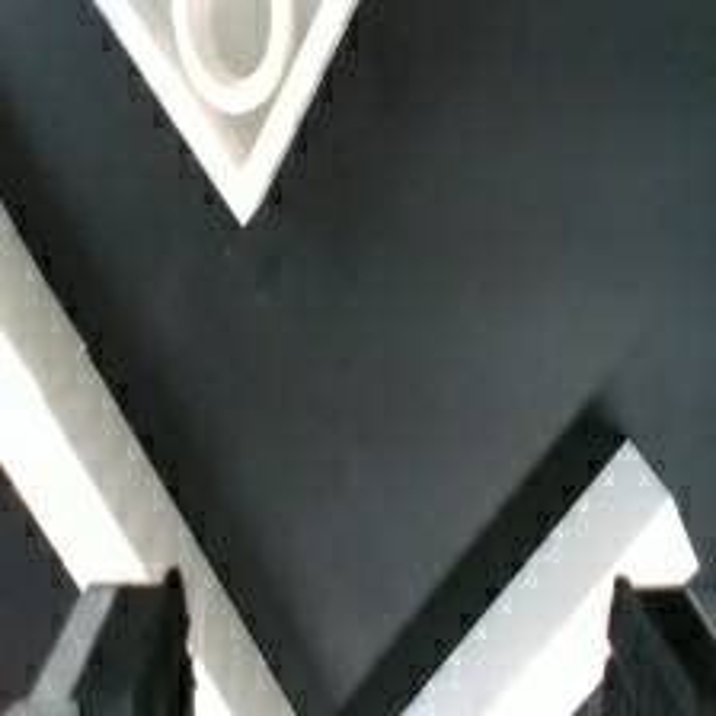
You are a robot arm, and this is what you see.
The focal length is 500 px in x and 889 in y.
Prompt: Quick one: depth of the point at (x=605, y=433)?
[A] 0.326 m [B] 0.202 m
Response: [B]

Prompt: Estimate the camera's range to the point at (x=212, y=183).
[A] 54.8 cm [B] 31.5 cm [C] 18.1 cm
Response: [C]

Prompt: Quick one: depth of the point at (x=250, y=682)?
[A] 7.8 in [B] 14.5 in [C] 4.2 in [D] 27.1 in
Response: [A]

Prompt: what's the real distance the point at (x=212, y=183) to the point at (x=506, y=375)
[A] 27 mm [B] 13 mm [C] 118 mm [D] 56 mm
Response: [C]

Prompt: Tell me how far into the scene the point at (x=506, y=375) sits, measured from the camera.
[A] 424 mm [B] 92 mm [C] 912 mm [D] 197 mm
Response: [D]

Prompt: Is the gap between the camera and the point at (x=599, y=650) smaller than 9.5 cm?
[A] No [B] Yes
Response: [A]

